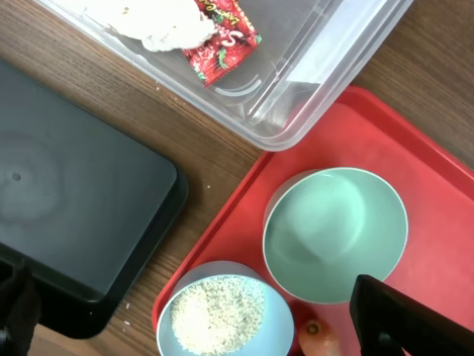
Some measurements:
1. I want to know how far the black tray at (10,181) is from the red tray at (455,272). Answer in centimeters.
44.3 cm
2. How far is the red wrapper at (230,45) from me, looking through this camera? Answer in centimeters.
25.0 cm
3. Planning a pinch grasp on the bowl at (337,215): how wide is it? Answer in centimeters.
11.7 cm
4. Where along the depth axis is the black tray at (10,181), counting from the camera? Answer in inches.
11.5 in
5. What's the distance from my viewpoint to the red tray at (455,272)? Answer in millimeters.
331 mm
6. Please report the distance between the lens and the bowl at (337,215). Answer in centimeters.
30.9 cm
